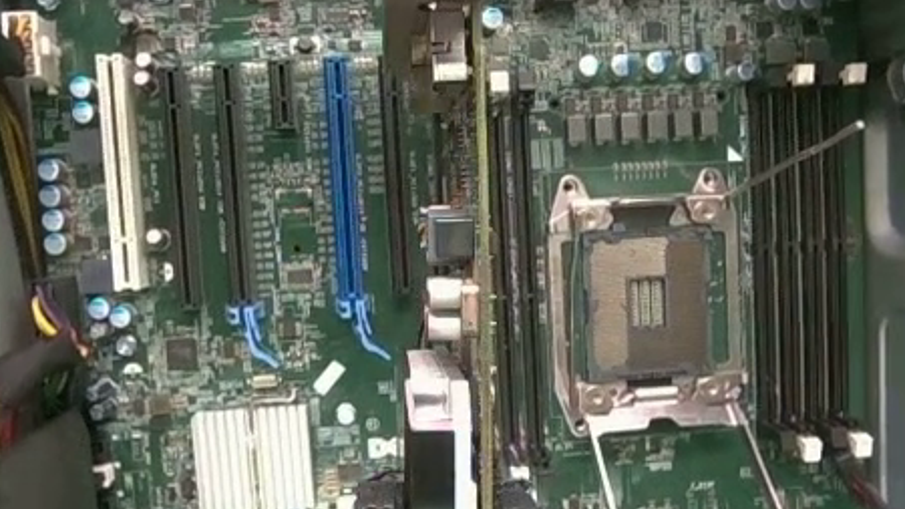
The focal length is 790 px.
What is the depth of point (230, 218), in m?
0.295
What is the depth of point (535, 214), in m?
0.307
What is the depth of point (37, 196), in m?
0.292
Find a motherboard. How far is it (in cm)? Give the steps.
Position in the image: (250, 192)
Endpoints: (50, 257), (858, 234)
Apparent span = √((858 - 50)² + (257 - 234)²) = 808 px
Real span ≈ 31.5 cm
Distance from the camera = focal length · real span / apparent span = 790 · 31.5 / 808 = 30.8 cm
